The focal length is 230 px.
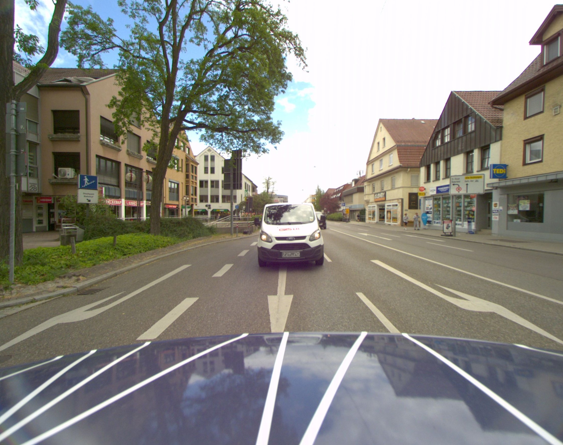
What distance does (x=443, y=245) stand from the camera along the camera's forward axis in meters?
11.9

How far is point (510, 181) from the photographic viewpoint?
13790 millimetres

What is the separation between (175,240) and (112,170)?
13.4 meters

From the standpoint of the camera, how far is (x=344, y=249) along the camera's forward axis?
34.6 ft

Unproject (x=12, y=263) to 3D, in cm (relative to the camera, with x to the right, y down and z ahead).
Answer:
(-643, 96, 569)

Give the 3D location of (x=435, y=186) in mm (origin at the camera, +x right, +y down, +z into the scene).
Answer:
(14319, -3327, 20992)

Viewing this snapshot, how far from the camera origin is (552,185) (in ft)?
37.7

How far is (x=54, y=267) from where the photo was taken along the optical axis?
6.25m

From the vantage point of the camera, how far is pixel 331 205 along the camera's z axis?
6754cm

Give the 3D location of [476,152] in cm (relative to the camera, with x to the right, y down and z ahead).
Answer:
(1421, -507, 1630)

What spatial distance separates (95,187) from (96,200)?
688 mm

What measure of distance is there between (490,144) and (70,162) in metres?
33.7

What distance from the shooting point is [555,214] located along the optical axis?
1150 centimetres

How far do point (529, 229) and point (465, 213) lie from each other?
4.94 meters

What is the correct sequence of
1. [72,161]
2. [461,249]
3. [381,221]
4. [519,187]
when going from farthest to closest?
[381,221] > [72,161] > [519,187] > [461,249]

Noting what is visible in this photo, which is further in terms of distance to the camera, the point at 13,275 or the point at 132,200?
the point at 132,200

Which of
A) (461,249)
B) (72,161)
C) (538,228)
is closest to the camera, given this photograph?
(461,249)

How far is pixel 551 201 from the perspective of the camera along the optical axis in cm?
1167

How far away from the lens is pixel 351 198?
61.1 meters

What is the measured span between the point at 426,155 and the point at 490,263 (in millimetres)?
18722

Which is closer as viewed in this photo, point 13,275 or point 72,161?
point 13,275

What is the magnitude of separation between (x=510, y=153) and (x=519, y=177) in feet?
5.53
